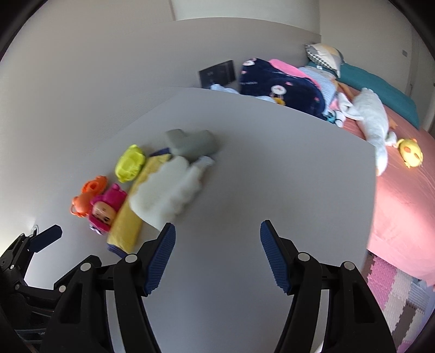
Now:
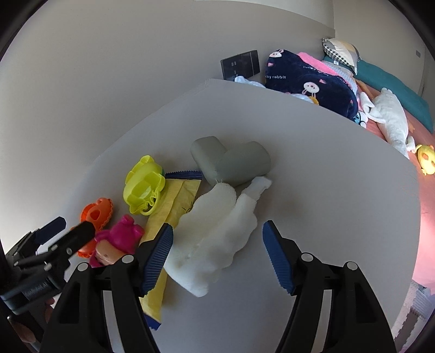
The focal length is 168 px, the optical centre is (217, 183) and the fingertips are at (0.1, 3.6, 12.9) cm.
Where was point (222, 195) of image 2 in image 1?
[178, 164]
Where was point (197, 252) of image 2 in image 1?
[160, 201]
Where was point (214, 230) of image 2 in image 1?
[172, 187]
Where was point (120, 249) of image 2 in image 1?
[111, 205]
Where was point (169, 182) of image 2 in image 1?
[148, 158]
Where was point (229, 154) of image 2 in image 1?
[187, 139]
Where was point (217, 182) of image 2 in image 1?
[176, 155]
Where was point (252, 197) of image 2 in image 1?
[199, 168]
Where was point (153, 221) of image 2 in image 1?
[134, 183]
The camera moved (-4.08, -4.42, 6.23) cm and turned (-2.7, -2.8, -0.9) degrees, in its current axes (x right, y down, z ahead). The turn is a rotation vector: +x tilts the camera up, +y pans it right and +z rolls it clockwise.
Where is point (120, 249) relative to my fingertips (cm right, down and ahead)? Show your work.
In image 1: (111, 205)
Lens distortion: too large to triangulate
Depth ≈ 11.6 cm
Right of the camera ≈ -8.3 cm
Down from the camera ≈ 5.6 cm
From the fingertips = (right, down, depth) − fingertips = (-8.3, 5.6, 11.6) − (0.1, 3.6, 12.9) = (-8.4, 2.0, -1.3) cm
Between the fingers? no
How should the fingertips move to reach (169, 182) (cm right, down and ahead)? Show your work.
In image 1: (148, 158)
Lens distortion: small
Corrected for the turn = (148, 158) rotated by (2.7, 2.8, 0.9) degrees = (157, 149)
Disparity in y = 149 − 182 = -33 px
Pixels from centre = 149 − 183 = -34 px
Depth = (focal length × move down − pixels from centre × move ahead) ÷ disparity = (168 × (-4.42) − (-34) × 6.23) ÷ (-33) = (-742.56 − (-211.82)) ÷ (-33) = -530.74 ÷ (-33) = 16.1 cm
Right of the camera ≈ -4.8 cm
Down from the camera ≈ -0.1 cm
From the fingertips = (right, down, depth) − fingertips = (-4.8, -0.1, 16.1) − (0.1, 3.6, 12.9) = (-4.9, -3.7, 3.2) cm
Between the fingers? no
